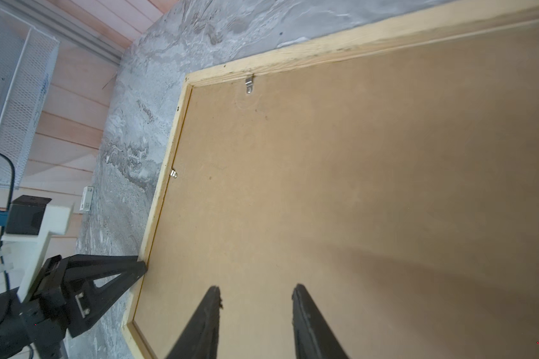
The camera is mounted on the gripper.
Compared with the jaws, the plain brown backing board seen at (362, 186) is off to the right.
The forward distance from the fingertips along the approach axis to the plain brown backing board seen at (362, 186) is fifty-six millimetres.
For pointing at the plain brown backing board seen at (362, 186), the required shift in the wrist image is up.
